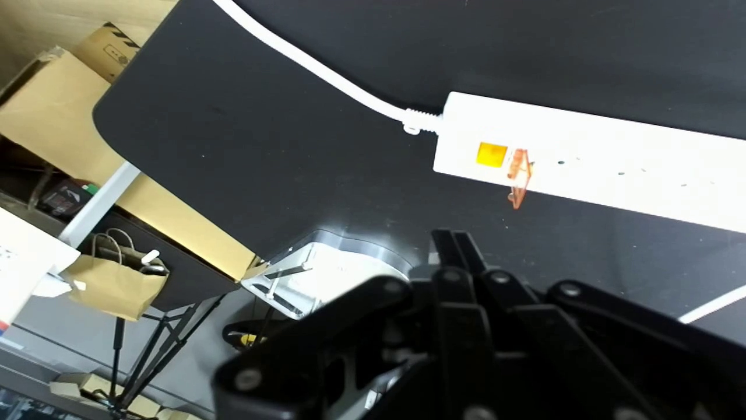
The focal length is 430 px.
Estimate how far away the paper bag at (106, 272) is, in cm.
126.9
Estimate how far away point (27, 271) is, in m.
0.90
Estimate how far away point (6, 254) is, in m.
0.88
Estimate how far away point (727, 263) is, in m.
0.38
